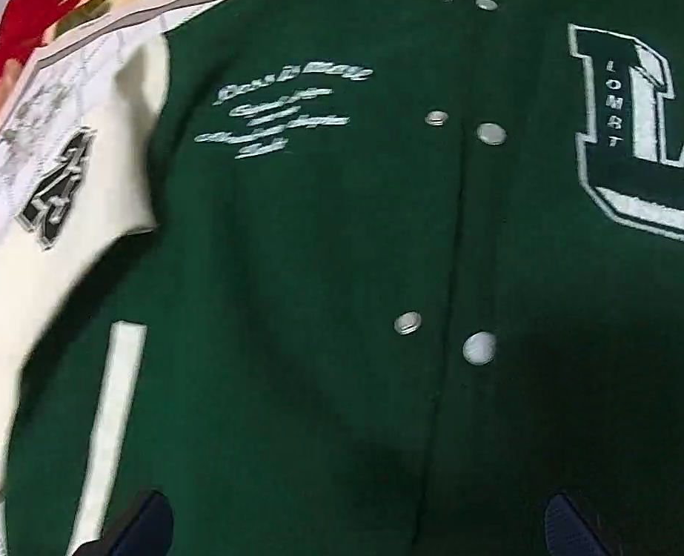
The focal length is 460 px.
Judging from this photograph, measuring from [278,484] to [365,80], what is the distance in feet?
0.793

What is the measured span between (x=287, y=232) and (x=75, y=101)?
1.403 ft

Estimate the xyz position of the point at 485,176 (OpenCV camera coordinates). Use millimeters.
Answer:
(72, -54, 221)

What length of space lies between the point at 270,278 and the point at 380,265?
6.0 cm

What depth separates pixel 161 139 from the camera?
1.037 feet

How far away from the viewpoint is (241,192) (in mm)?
267

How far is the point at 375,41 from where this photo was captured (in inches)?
11.12

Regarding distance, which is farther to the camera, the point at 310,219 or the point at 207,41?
the point at 207,41

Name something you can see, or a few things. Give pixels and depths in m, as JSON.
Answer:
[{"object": "green varsity jacket", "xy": [323, 273], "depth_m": 0.232}]

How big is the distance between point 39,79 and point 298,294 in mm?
631

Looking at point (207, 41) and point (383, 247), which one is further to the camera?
point (207, 41)

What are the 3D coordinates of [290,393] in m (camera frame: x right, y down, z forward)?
(-0.025, 0.055, 0.212)

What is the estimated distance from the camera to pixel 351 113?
266 millimetres

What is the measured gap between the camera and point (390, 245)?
0.226m

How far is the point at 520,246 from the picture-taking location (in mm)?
202

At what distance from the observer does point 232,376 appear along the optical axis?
0.224 meters

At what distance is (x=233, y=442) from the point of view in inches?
8.24
